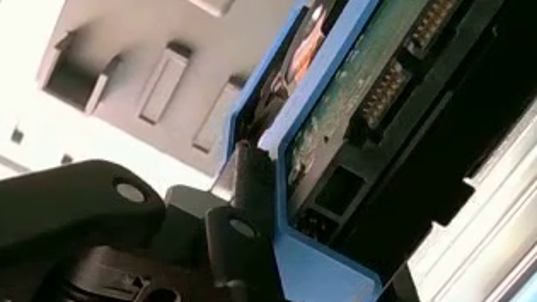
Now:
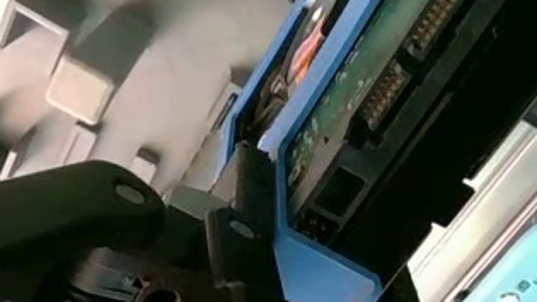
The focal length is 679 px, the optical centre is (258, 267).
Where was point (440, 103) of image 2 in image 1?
moved
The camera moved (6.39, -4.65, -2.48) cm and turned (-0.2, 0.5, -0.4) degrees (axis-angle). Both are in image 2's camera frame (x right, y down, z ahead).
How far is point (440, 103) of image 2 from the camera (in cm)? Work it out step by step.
Same point in image 1: it moved, so can't triangulate
Depth ≈ 12.7 cm
